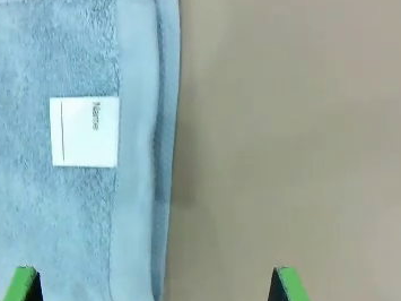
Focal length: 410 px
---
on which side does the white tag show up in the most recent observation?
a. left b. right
a
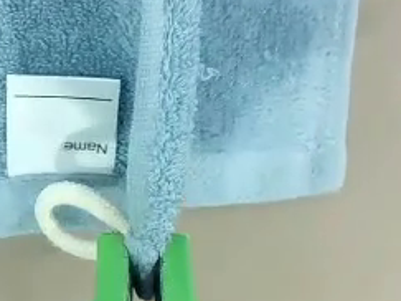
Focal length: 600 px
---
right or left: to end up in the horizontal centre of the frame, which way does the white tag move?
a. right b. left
a
